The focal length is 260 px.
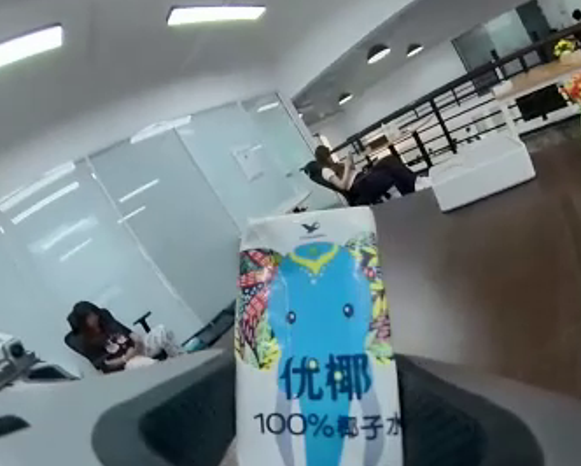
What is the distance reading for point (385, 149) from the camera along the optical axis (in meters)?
3.188

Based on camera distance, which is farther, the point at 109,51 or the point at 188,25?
the point at 188,25

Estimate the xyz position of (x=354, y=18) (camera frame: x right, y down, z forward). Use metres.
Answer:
(0.839, -2.976, 2.996)

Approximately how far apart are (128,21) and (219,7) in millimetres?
1164

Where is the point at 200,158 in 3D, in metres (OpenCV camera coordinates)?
(-1.157, -0.943, 3.249)

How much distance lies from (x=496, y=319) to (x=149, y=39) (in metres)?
4.153

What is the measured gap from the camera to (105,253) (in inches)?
95.88

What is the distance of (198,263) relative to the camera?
9.801 feet

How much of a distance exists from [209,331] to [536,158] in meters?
2.871

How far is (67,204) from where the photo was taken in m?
2.277

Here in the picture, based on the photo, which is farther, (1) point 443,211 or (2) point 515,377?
(1) point 443,211

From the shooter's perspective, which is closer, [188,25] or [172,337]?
[172,337]

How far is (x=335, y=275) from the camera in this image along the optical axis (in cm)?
9.5

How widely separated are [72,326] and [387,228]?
258.5cm

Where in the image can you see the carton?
[319,372]

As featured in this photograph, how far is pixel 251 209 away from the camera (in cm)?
356.3

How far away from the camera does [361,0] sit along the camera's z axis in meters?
2.780

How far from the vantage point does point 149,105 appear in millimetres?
2927
